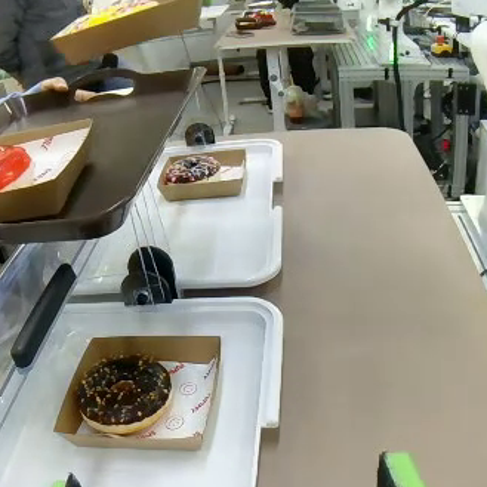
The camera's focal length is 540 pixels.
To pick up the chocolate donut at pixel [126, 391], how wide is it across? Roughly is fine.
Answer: 9 cm
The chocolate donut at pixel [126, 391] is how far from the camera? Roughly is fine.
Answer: 51 cm
